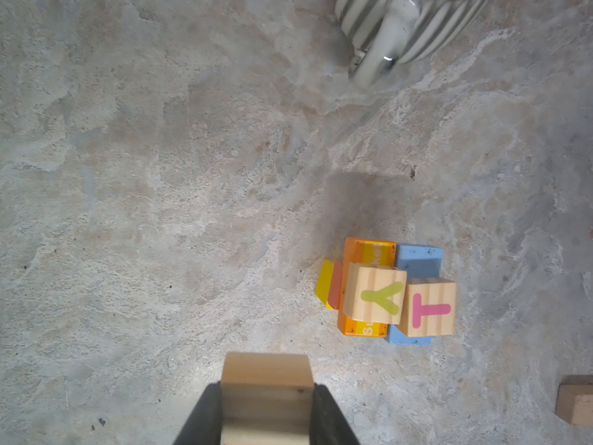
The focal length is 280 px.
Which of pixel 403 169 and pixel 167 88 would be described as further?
pixel 403 169

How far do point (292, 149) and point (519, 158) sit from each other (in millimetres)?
196

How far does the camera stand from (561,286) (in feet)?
0.936

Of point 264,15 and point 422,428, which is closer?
point 264,15

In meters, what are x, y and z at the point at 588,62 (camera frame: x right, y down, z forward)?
(0.239, -0.124, 0.276)

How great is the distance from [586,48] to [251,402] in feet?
1.199

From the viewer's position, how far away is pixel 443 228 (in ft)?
0.848

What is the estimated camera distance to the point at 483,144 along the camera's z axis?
0.261 metres

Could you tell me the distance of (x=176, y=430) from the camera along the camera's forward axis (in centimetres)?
22.0

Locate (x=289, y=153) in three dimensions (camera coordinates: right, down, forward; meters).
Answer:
(-0.008, -0.051, 0.228)

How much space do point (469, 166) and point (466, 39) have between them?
94 millimetres

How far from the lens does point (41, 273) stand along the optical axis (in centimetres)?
19.3

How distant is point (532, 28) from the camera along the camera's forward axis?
26.4 cm

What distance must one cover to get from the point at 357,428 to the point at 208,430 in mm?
236

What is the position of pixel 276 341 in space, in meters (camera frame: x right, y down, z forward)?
(-0.019, 0.094, 0.234)

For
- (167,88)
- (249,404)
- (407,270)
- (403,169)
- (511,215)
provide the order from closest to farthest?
(249,404) < (407,270) < (167,88) < (403,169) < (511,215)

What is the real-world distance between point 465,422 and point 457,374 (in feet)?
0.149

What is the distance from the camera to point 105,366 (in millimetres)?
205

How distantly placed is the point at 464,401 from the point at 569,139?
23.3cm

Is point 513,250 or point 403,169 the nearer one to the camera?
point 403,169

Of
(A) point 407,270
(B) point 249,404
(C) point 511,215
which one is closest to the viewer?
(B) point 249,404

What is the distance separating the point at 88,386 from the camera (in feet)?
0.667

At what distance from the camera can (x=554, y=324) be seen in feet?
0.940
